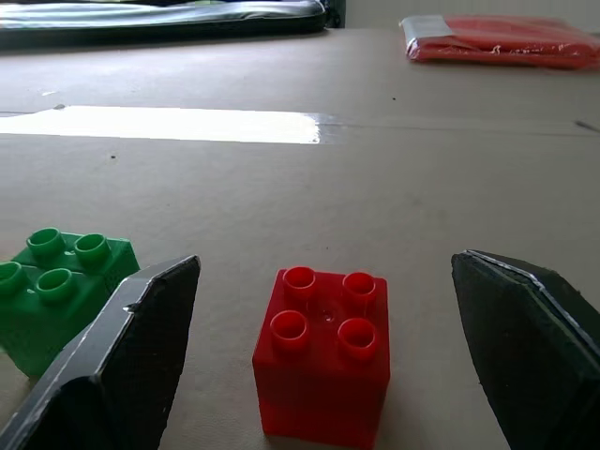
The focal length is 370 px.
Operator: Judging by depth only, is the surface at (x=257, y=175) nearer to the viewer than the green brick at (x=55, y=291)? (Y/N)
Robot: N.
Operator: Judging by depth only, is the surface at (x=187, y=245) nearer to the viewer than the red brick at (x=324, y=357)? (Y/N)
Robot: N.
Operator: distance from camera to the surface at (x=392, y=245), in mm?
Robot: 161 millimetres or so.
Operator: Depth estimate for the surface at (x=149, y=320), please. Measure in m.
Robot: The surface at (x=149, y=320) sits about 0.071 metres away.
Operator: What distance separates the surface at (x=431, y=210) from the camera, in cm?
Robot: I'd say 18.0 centimetres.
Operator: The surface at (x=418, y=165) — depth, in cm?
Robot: Its depth is about 21.4 centimetres.
